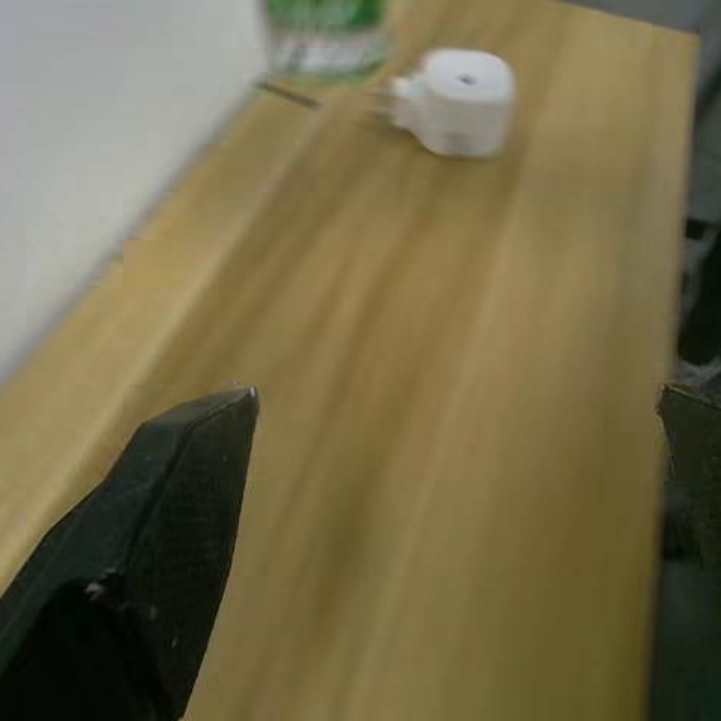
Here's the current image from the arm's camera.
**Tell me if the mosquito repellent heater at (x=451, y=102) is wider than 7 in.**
No

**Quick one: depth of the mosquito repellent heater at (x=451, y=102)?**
347 mm

